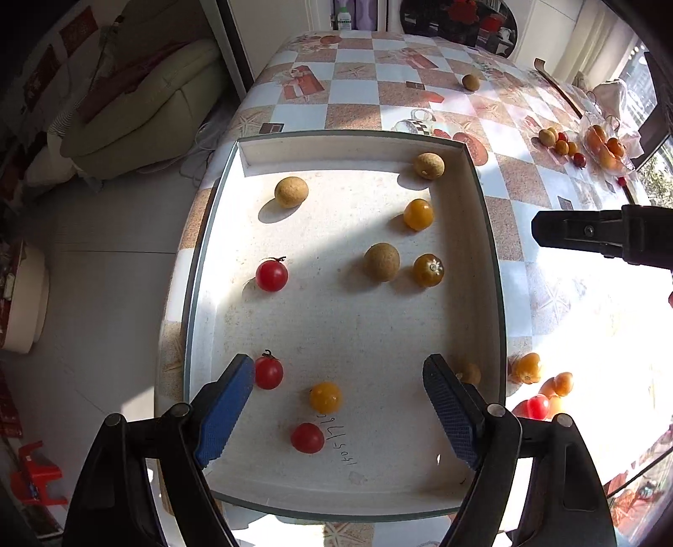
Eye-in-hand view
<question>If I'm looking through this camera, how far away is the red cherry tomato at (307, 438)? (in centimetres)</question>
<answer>~14.5 centimetres</answer>
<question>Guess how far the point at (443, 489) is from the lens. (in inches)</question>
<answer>~5.6 inches</answer>
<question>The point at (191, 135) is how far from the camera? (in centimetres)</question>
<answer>~77.8 centimetres</answer>
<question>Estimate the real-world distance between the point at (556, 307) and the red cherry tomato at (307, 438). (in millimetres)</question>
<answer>~235 millimetres</answer>
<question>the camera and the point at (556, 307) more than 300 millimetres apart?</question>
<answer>no</answer>
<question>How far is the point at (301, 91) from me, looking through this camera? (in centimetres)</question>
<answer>~26.5 centimetres</answer>
